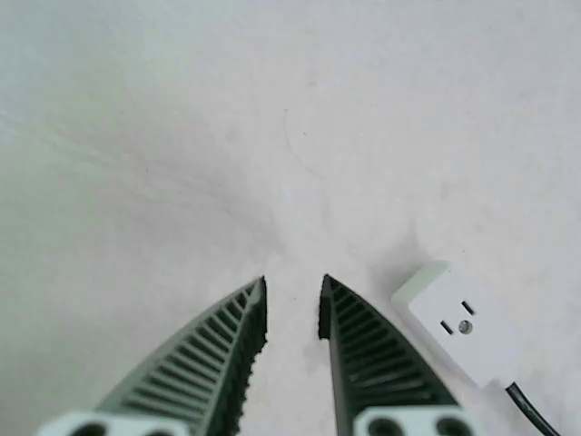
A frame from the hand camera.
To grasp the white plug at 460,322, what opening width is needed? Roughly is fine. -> About 28 millimeters
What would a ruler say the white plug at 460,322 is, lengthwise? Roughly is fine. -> About 54 millimeters
